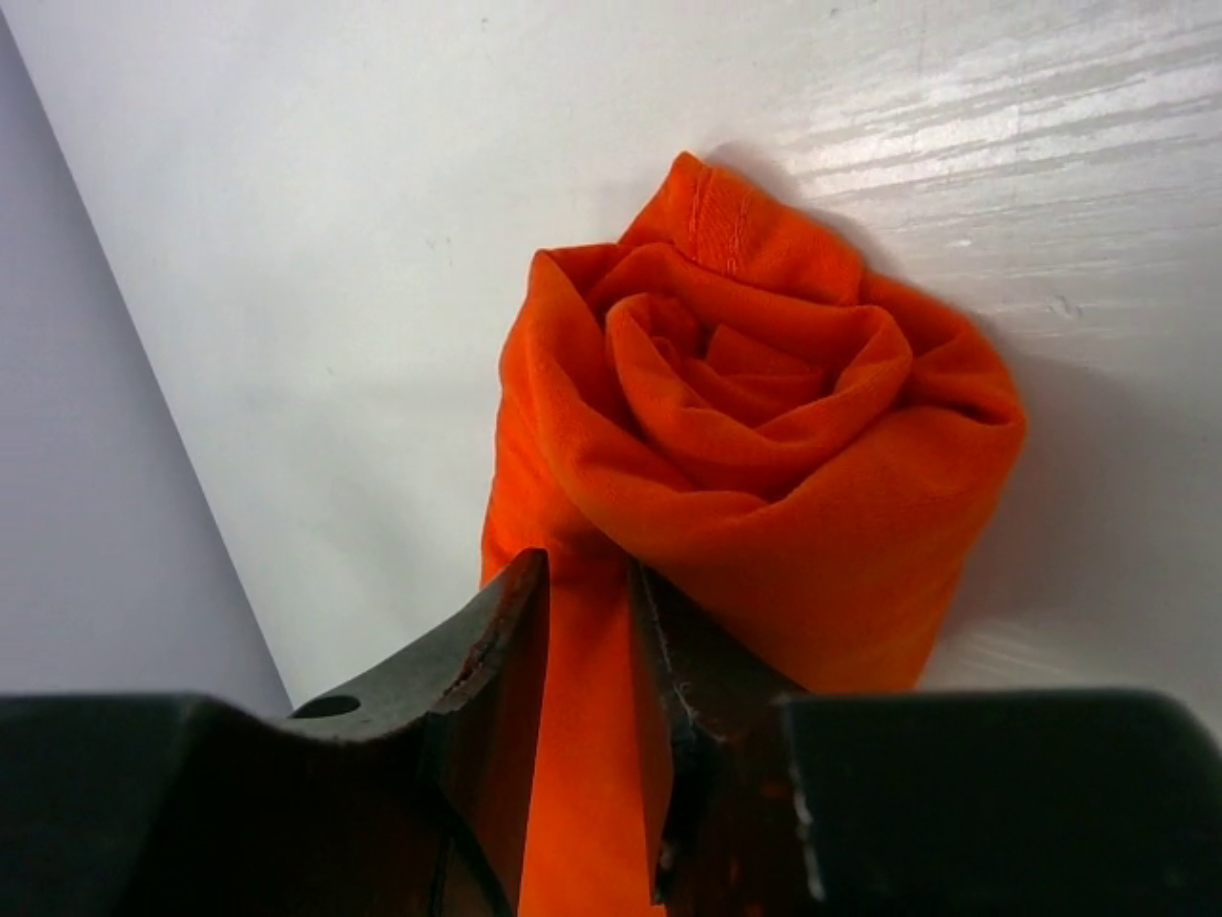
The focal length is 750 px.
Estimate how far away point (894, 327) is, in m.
0.115
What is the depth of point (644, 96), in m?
0.148
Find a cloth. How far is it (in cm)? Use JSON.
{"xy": [589, 574], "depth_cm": 14.6}
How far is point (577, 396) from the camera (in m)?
0.123
